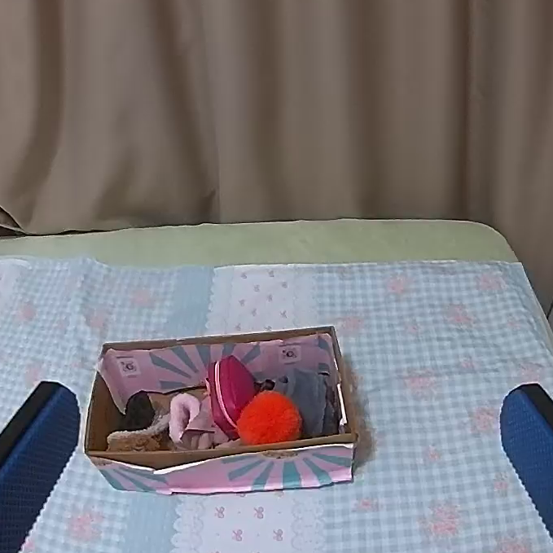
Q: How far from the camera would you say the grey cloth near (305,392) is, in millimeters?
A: 582 mm
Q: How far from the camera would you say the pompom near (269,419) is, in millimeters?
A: 525 mm
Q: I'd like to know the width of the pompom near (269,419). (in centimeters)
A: 7.2 cm
